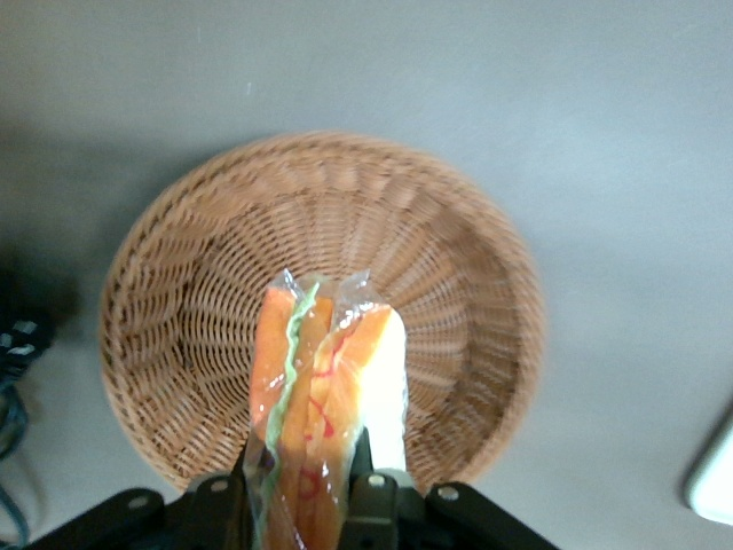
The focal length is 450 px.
estimated depth of the spot at pixel 184,80 = 28.3 cm
the spot at pixel 594,423 range from camera = 39.7 cm
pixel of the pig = Not in view
